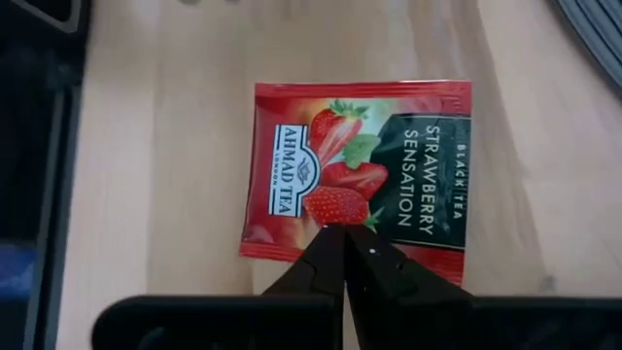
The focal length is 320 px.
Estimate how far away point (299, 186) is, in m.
0.103
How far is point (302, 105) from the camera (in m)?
0.106
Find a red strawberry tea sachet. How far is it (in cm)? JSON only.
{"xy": [355, 165], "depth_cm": 10.0}
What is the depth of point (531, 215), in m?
0.089
